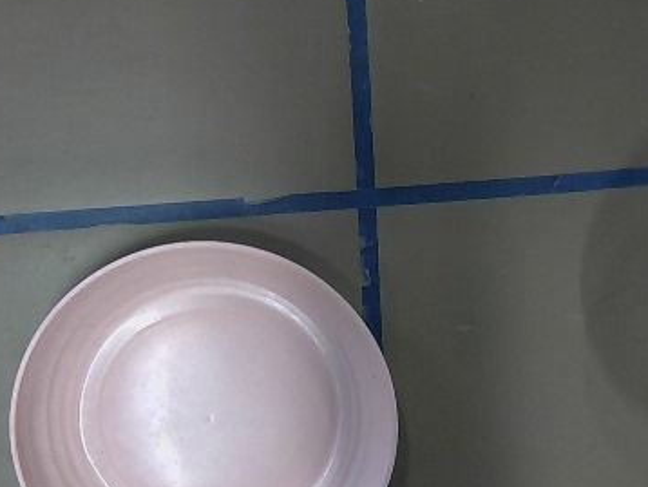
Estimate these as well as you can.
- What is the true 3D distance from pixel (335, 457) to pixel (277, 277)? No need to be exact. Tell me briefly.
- Best guess: 11cm.
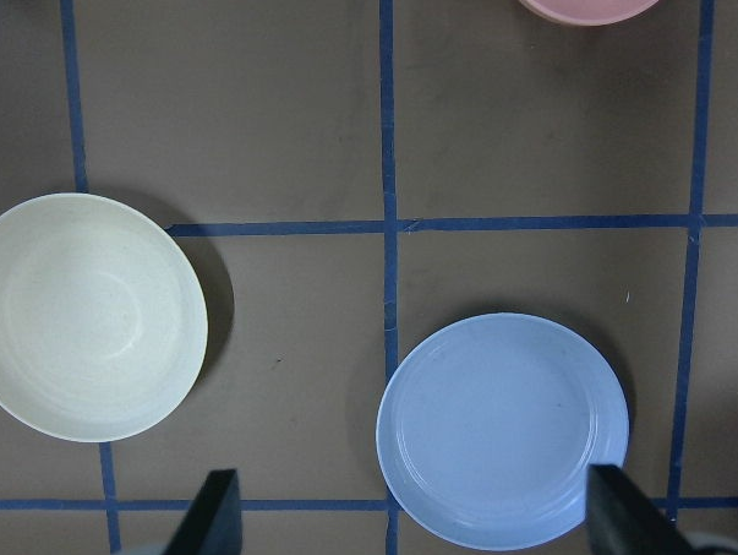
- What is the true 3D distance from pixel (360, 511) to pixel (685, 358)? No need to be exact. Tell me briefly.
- Best guess: 30cm.
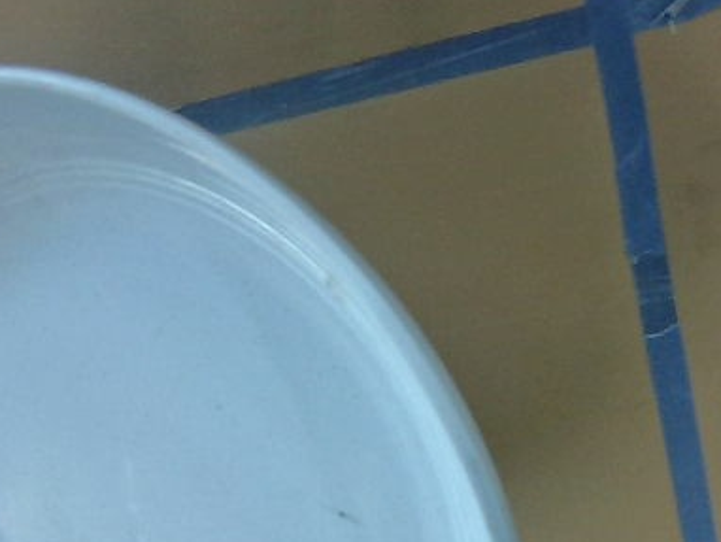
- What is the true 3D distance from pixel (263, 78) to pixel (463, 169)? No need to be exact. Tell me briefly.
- Best guess: 6cm.
